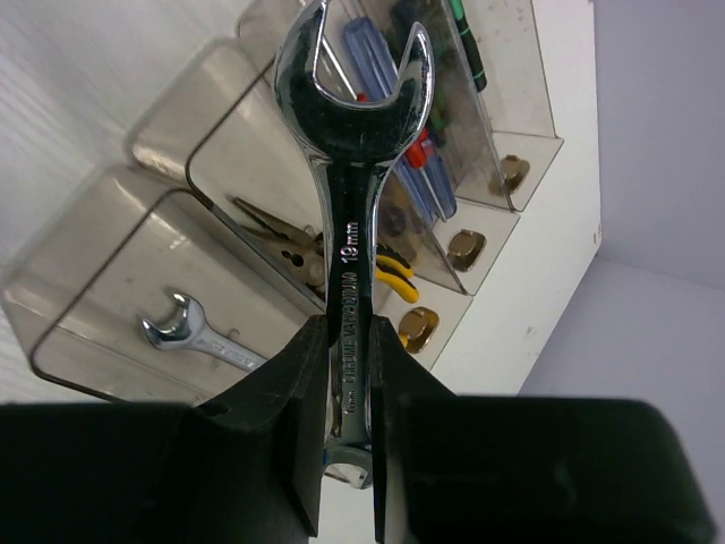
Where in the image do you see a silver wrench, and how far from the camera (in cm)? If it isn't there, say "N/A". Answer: x=352, y=193, 11 centimetres
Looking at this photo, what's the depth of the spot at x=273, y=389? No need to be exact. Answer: Estimated at 9 centimetres.
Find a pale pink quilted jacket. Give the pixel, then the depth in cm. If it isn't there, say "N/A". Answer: N/A
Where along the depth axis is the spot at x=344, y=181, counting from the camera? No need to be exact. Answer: The depth is 11 centimetres.
